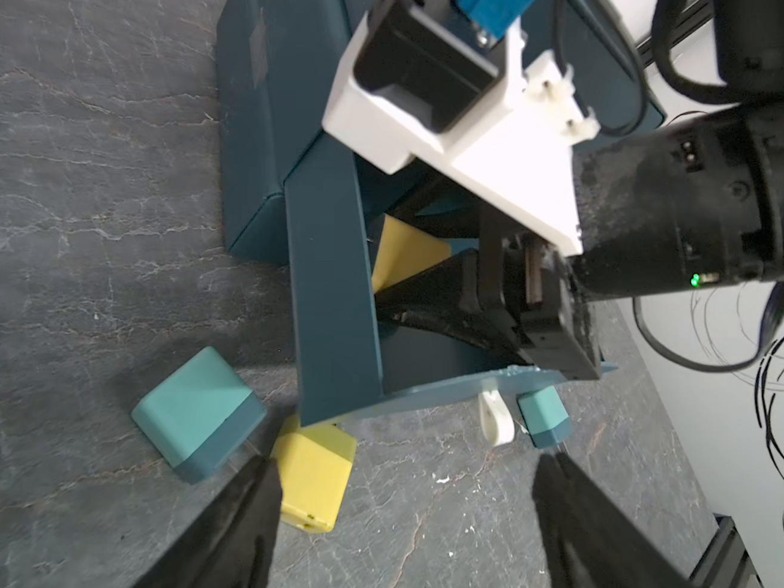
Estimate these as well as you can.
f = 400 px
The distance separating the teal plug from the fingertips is 0.137 m.
